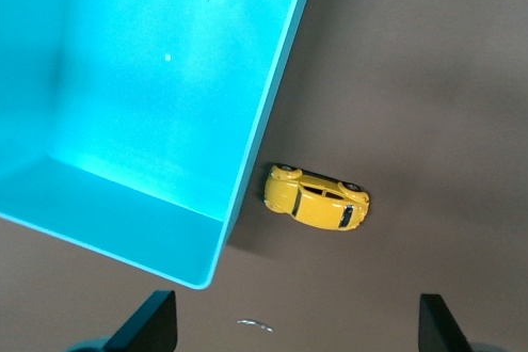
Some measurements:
my fingertips and the car at (x=318, y=200), less than 40 cm apart? (Y/N) Y.
